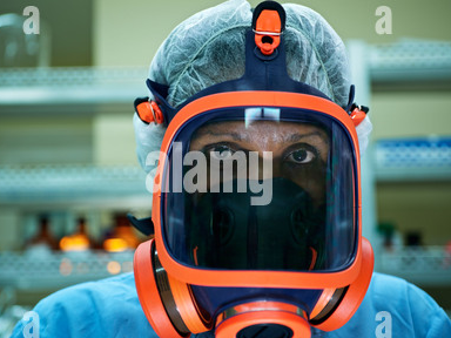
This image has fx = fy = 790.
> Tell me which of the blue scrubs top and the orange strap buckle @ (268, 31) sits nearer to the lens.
the orange strap buckle
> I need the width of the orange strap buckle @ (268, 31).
2.4 centimeters
